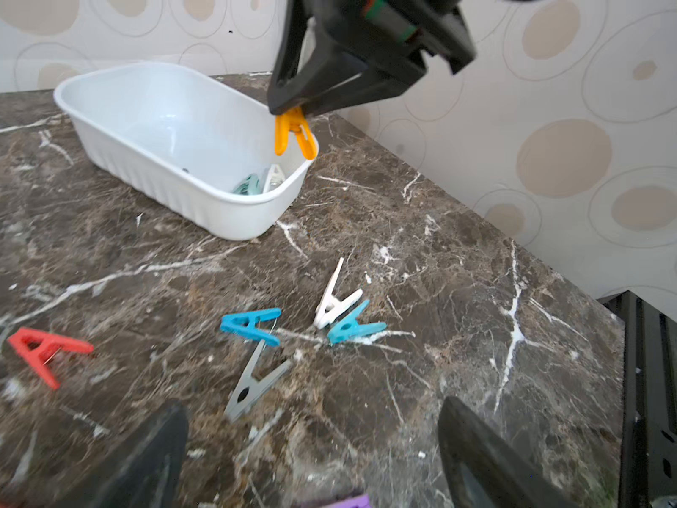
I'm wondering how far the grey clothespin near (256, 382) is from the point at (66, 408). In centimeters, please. 11.6 centimeters
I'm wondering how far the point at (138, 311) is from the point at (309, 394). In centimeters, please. 14.7 centimeters
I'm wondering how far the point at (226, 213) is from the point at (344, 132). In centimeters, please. 33.2 centimeters
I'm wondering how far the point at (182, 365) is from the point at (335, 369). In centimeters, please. 11.8 centimeters
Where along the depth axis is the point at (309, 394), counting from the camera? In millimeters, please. 218 millimeters
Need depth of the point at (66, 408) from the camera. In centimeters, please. 16.1 centimeters
